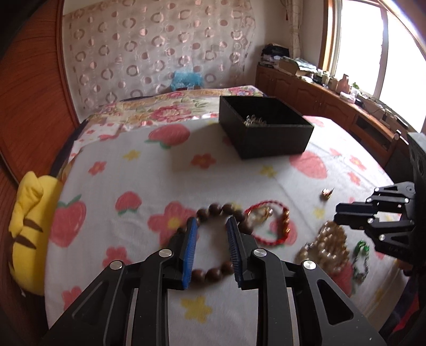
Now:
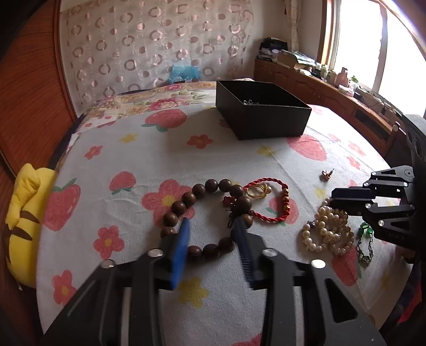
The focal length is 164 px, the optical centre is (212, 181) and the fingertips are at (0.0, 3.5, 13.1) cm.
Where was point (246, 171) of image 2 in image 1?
[249, 194]
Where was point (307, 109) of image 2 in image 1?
[309, 127]
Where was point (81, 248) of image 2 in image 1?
[89, 266]
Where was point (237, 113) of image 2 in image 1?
[240, 133]
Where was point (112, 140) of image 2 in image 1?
[116, 157]
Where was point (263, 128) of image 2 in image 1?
[265, 147]
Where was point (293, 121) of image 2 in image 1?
[295, 140]
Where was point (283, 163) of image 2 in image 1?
[284, 183]
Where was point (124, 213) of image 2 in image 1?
[131, 234]
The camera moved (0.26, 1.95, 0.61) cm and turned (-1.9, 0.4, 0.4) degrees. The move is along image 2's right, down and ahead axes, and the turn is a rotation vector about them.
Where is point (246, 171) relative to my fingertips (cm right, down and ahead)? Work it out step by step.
In image 1: (249, 194)
Lens distortion: small
With the camera's turn undone = (249, 194) rotated by (1.9, -0.4, -0.4) degrees = (248, 188)
Disparity in y = 188 − 171 = 17 px
Pixels from centre = 188 − 181 = 7 px
Depth = (focal length × move down − pixels from centre × move ahead) ÷ disparity = (164 × 1.95 − 7 × 0.61) ÷ 17 = (319.8 − 4.27) ÷ 17 = 315.53 ÷ 17 = 18.6 cm
Right of the camera = (x − centre x) × depth ÷ focal length = (246 − 212) × 18.6 ÷ 164 = 3.9 cm
Down from the camera = (y − centre y) × depth ÷ focal length = (171 − 181) × 18.6 ÷ 164 = -1.1 cm
Offset = (right, down, depth) − fingertips = (3.9, -1.1, 18.6) − (0.0, 3.5, 13.1) = (3.9, -4.6, 5.5) cm
Between the fingers? no
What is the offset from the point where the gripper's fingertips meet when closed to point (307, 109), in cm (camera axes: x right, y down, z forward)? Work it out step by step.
In image 1: (309, 127)
Lens distortion: too large to triangulate
Depth ≈ 20.9 cm
Right of the camera ≈ 14.8 cm
Down from the camera ≈ -11.3 cm
Offset = (right, down, depth) − fingertips = (14.8, -11.3, 20.9) − (0.0, 3.5, 13.1) = (14.8, -14.8, 7.8) cm
Between the fingers? no
